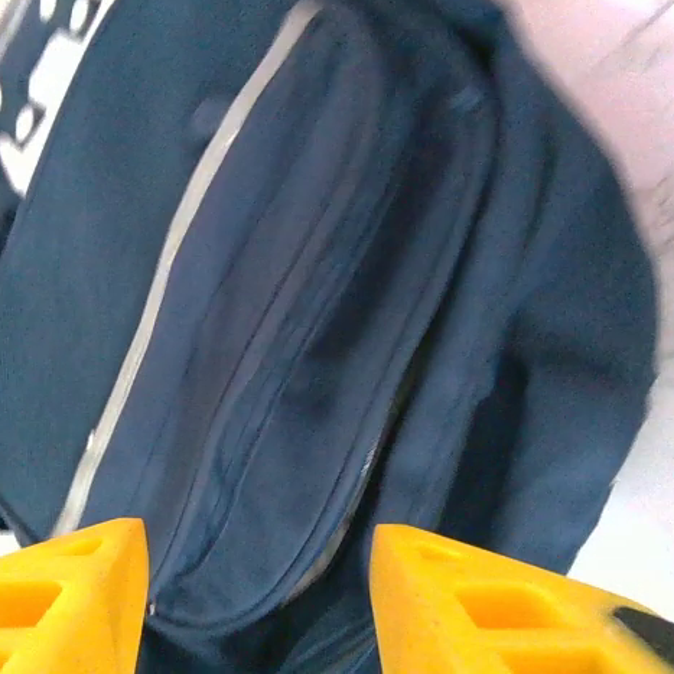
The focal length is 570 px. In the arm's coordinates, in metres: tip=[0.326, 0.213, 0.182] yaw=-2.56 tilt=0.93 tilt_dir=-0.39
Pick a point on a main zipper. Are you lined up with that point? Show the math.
Main zipper: at (296, 20)
Going straight down, the gripper lands at: (472, 529)
Offset right in the image: about -0.015 m
Offset up in the image: about 0.151 m
Image right, in the arm's axes = (cos(yaw), sin(yaw)) = (cos(-2.56), sin(-2.56)) = (-0.836, -0.549)
Image up, in the arm's axes = (-sin(yaw), cos(yaw)) = (0.549, -0.836)
Move = offset right * image right + offset up * image up = -0.015 * (-0.836, -0.549) + 0.151 * (0.549, -0.836) = (0.095, -0.118) m
New position = tip + move = (0.326, 0.213) + (0.095, -0.118) = (0.421, 0.095) m
Distance to move = sqrt(0.095^2 + (-0.118)^2) = 0.151 m
Lined up (within 0.02 m)? 0.151 >= 0.02, so no
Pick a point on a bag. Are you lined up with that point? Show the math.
Bag: at (287, 280)
Going straight down, the gripper lands at: (472, 529)
Offset right in the image: about -0.028 m
Offset up in the image: about 0.070 m
Image right, in the arm's axes = (cos(yaw), sin(yaw)) = (cos(-2.56), sin(-2.56)) = (-0.836, -0.549)
Image up, in the arm's axes = (-sin(yaw), cos(yaw)) = (0.549, -0.836)
Move = offset right * image right + offset up * image up = -0.028 * (-0.836, -0.549) + 0.070 * (0.549, -0.836) = (0.062, -0.043) m
New position = tip + move = (0.326, 0.213) + (0.062, -0.043) = (0.388, 0.170) m
Distance to move = sqrt(0.062^2 + (-0.043)^2) = 0.075 m
Lined up (within 0.02 m)? 0.075 >= 0.02, so no
